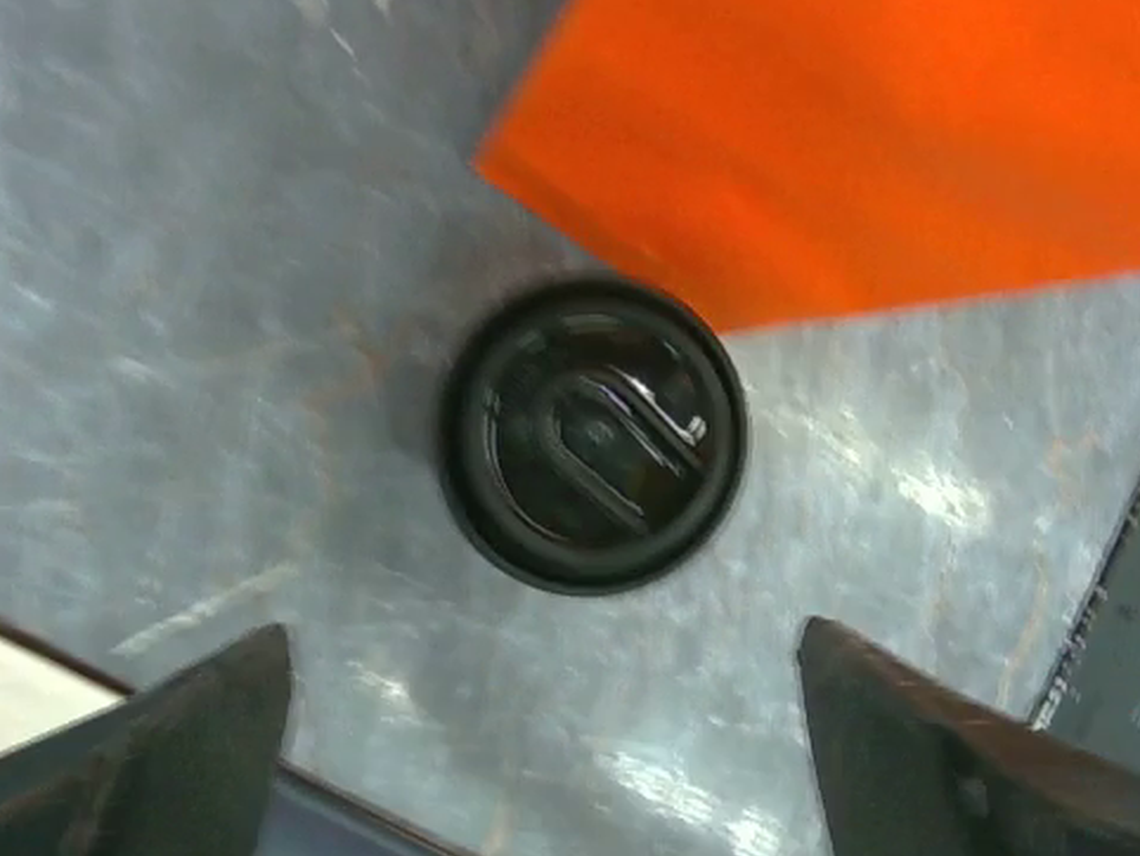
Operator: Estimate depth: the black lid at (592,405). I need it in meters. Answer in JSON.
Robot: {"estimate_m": 0.242}
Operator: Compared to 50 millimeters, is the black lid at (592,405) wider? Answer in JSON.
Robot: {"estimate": true}
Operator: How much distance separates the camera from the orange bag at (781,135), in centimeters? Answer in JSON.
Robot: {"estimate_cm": 19.3}
